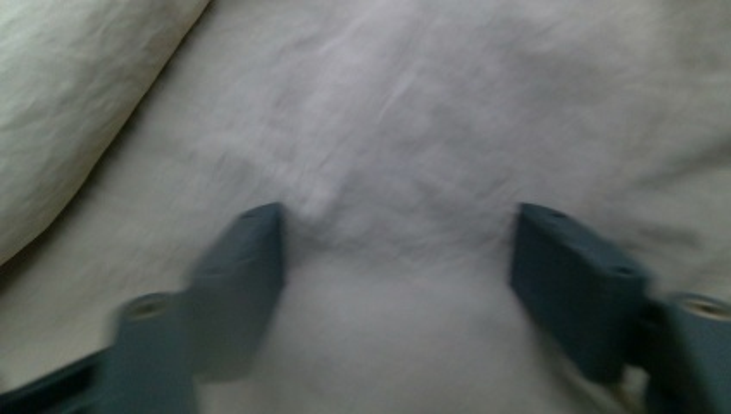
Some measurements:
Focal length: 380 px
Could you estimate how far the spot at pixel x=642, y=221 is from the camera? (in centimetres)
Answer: 9.9 cm
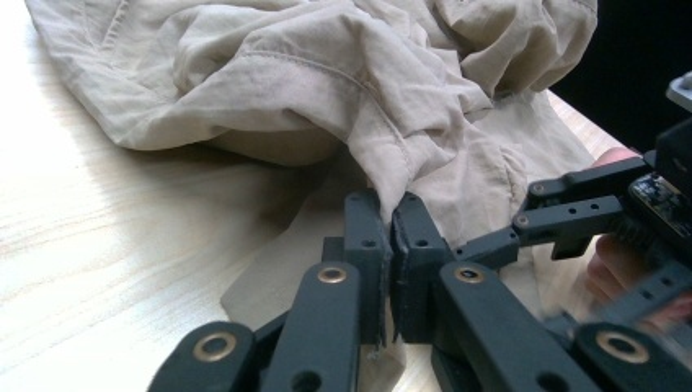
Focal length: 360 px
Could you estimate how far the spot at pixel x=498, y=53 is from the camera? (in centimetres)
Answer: 33.4 cm
